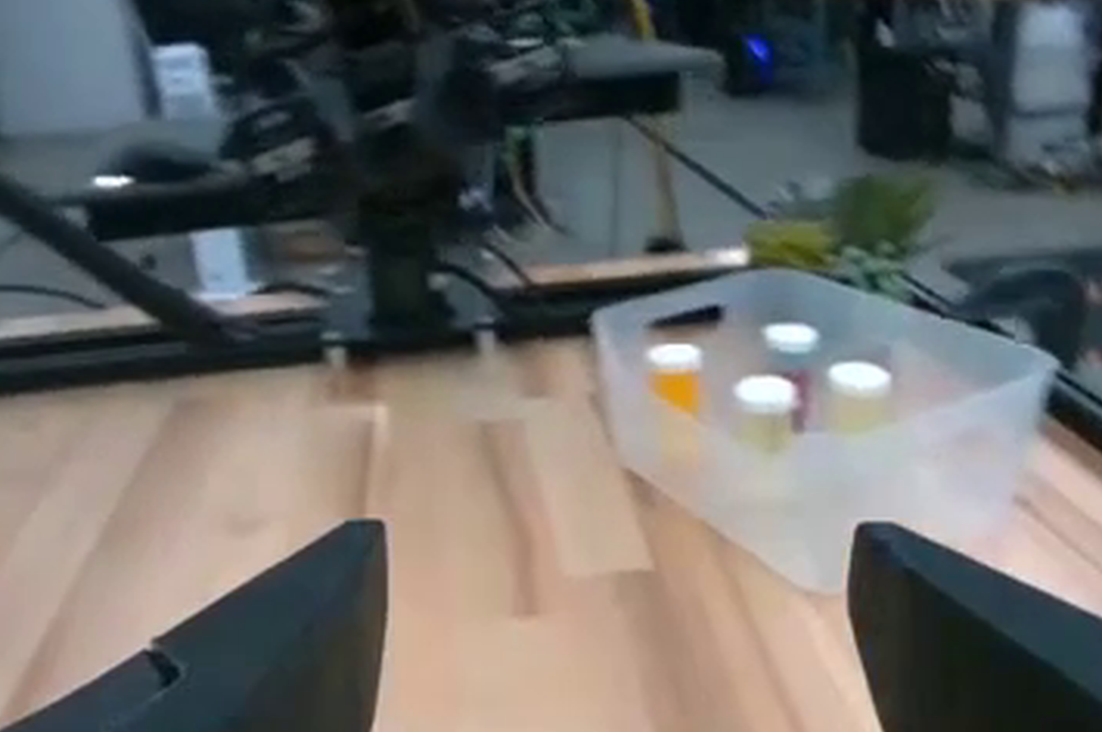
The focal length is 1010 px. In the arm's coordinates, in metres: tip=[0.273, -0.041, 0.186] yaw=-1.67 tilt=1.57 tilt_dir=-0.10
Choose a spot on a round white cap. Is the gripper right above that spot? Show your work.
Round white cap: at (678, 355)
Going straight down, the gripper lands: below the image
Error right in the image ≈ 0.054 m
Error up in the image ≈ 0.394 m
Image right, in the arm's axes = (cos(yaw), sin(yaw)) = (cos(-1.67), sin(-1.67)) = (-0.099, -0.995)
Image up, in the arm's axes = (-sin(yaw), cos(yaw)) = (0.995, -0.099)
Move = error right × image right + error up × image up = 0.054 × (-0.099, -0.995) + 0.394 × (0.995, -0.099) = (0.387, -0.093) m
Goal = tip + move = (0.273, -0.041) + (0.387, -0.093) = (0.660, -0.134) m
Distance to move = √(0.387² + (-0.093)²) = 0.398 m
Lined up (within 0.02 m)? 0.398 ≥ 0.02, so no
